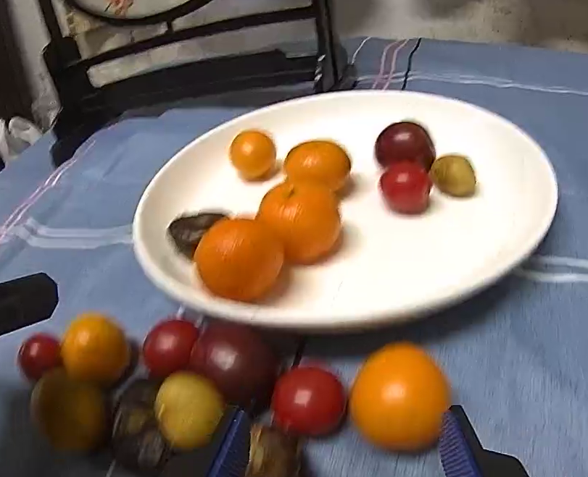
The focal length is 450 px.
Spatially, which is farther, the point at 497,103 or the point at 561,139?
the point at 497,103

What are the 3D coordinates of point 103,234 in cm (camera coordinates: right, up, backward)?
(-14.9, 0.7, -32.6)

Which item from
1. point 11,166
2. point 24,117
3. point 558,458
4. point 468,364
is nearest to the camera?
point 558,458

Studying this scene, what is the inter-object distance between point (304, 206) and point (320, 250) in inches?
0.95

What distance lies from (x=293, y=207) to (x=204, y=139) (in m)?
0.15

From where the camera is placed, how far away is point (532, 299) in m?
0.19

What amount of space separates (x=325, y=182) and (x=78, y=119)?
416 millimetres

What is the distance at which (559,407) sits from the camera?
14.5 cm

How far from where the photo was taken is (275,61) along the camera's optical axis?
1.404ft

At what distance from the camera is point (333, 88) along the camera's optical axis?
413 millimetres

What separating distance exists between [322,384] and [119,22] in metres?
0.46

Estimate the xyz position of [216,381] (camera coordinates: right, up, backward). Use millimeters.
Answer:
(-31, -54, -164)

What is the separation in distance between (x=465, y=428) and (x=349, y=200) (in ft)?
0.66

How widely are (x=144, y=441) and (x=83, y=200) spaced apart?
11.44 inches

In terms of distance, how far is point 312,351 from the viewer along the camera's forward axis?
196mm

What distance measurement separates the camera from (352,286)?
0.22 metres

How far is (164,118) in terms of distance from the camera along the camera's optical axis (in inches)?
19.21

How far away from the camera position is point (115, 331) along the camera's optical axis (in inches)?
8.03

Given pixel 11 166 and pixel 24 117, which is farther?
pixel 24 117

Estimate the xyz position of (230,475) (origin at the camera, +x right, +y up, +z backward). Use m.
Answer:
(-0.016, -0.053, -0.091)

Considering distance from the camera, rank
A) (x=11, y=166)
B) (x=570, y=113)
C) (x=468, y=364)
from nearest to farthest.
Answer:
1. (x=468, y=364)
2. (x=570, y=113)
3. (x=11, y=166)

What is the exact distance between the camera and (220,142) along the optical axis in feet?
1.12

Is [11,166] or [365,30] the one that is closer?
[11,166]
